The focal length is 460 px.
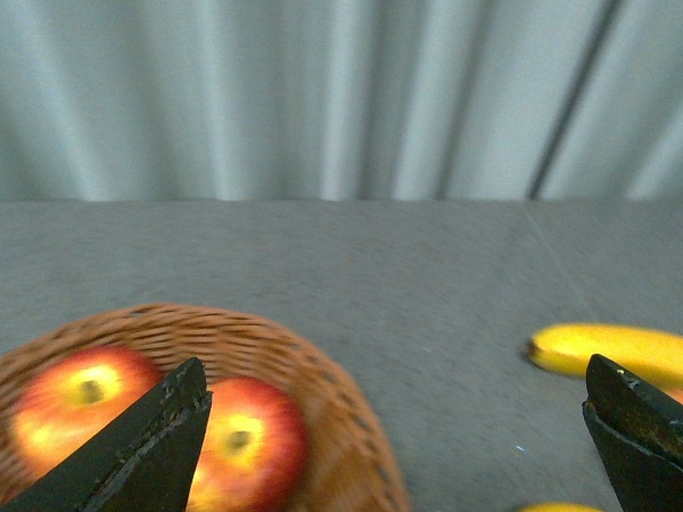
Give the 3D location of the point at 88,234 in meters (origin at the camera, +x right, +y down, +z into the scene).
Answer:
(-0.240, -0.020, 0.431)

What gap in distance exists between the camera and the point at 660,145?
1.715ft

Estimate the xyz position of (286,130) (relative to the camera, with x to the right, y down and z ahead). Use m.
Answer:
(-0.058, -0.132, 0.480)

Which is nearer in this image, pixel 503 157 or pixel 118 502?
pixel 118 502

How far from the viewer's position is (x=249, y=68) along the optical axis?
1.356 feet

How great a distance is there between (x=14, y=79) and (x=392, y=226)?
1.244ft

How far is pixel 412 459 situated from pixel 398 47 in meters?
0.356

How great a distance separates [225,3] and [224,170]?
0.155 meters

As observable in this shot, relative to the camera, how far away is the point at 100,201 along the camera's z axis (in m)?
0.473

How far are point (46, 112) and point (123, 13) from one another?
0.120m

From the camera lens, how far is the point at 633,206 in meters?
0.552

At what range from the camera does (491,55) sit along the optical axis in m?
0.448

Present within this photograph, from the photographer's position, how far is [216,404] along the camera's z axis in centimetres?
22.0

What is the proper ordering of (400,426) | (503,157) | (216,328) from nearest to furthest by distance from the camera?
(216,328) < (400,426) < (503,157)

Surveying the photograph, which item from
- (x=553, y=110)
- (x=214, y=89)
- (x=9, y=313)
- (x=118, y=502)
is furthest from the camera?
(x=553, y=110)

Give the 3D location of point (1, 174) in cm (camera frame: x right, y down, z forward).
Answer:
(-35.4, -8.5, 47.5)

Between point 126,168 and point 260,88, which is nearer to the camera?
point 260,88

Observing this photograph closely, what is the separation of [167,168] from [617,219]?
20.33 inches

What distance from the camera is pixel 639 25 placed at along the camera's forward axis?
1.368 ft

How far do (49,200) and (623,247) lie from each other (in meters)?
0.613

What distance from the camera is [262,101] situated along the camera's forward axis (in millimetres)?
441

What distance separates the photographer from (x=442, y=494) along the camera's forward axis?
27.2cm

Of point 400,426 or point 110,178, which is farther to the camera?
point 110,178
